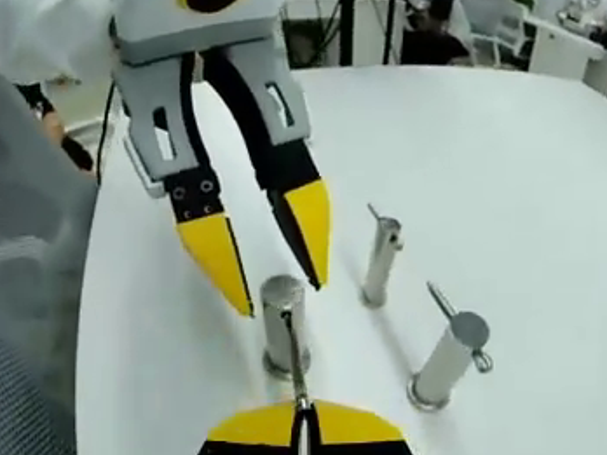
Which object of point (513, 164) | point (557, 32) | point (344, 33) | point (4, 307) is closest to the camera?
point (4, 307)

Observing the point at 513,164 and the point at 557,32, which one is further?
the point at 557,32

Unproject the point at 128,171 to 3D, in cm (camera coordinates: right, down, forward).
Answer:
(-18.3, -6.0, 35.4)

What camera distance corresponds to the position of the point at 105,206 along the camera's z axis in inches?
12.18

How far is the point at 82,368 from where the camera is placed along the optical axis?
0.606 feet

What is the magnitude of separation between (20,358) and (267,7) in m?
0.256

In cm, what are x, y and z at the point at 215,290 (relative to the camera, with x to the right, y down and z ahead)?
(-5.8, 4.2, 23.8)

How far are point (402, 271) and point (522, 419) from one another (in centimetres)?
13.2

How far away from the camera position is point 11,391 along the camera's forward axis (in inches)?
6.23

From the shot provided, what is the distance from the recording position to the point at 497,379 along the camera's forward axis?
0.186 metres

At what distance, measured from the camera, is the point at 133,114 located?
5.69 inches

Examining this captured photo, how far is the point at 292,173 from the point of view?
0.540 feet

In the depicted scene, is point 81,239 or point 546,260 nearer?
point 546,260

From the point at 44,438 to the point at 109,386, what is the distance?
2.56 inches

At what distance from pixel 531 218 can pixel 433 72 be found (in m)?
0.447

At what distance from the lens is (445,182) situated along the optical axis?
34.3cm

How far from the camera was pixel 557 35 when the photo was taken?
2448 millimetres
